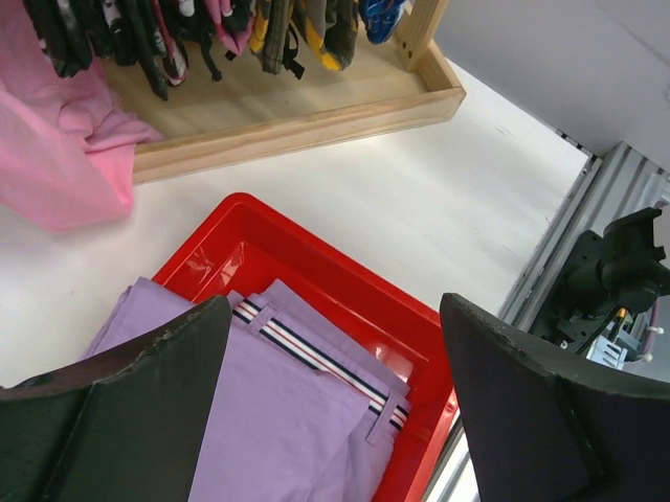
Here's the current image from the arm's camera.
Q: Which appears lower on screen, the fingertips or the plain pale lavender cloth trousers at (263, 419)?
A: the plain pale lavender cloth trousers at (263, 419)
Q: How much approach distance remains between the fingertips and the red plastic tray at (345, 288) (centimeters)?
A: 15.4 cm
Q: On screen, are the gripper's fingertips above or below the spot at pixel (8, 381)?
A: above
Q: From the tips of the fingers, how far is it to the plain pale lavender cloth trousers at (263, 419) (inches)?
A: 9.5 in
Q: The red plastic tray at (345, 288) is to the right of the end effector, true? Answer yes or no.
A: yes
